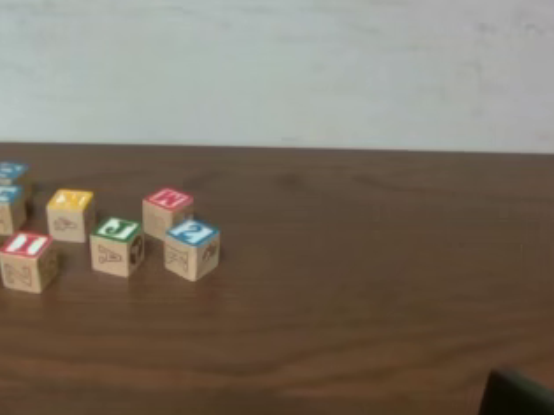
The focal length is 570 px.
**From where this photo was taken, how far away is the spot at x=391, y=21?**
57.7cm

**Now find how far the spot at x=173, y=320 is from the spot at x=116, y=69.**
31.0cm

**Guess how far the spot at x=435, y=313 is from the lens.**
40.1cm

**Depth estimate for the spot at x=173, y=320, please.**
36.5cm

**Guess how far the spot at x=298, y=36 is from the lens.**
57.3cm

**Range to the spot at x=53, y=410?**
29.0cm

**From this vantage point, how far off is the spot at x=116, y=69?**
56.7cm

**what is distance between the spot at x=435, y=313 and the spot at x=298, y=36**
30.5cm

